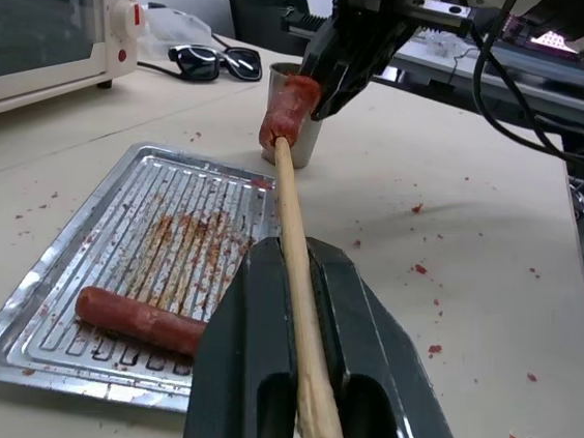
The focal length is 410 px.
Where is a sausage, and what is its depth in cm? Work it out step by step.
Pixel: (106, 310)
Edges: (133, 337), (144, 303)
Size in pixels = √((144 − 133)² + (337 − 303)²) = 36 px
Physical size ≈ 1.6 cm
Depth = focal length × physical size ÷ size in pixels = 410 × 1.6 ÷ 36 = 18.2 cm
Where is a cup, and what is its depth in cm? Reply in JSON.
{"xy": [303, 149], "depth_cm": 39.9}
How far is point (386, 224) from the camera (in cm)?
35.7
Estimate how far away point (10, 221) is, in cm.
26.9
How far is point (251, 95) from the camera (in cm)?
58.3
